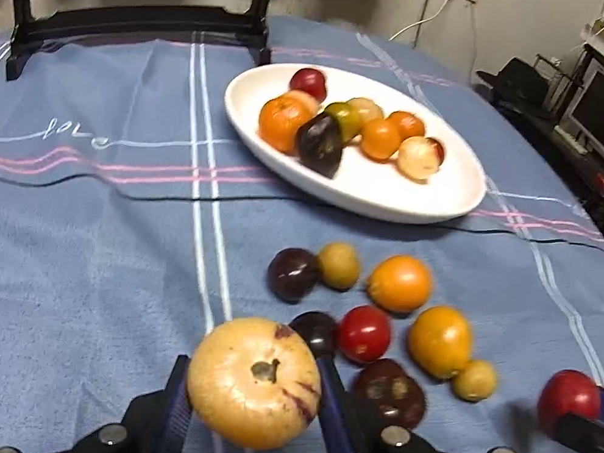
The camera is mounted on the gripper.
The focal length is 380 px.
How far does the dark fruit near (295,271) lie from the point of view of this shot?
20.8cm
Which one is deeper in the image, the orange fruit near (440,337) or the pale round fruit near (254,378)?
the orange fruit
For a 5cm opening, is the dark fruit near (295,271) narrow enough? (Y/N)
Y
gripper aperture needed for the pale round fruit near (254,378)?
4.0cm
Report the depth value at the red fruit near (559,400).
13.3cm
